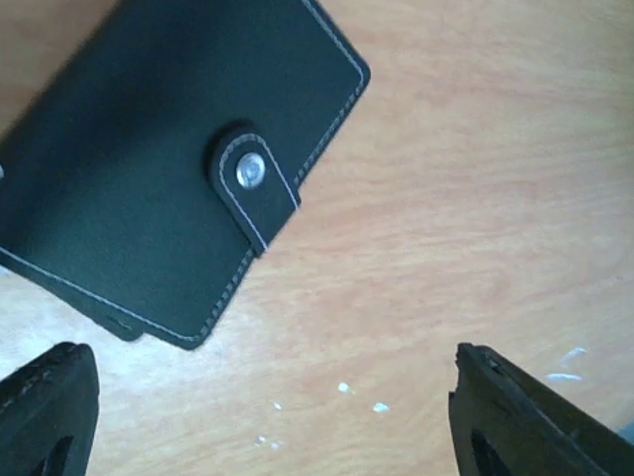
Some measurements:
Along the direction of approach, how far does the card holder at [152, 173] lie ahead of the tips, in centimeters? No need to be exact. 5
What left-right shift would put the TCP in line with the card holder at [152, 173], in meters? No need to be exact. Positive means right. -0.03
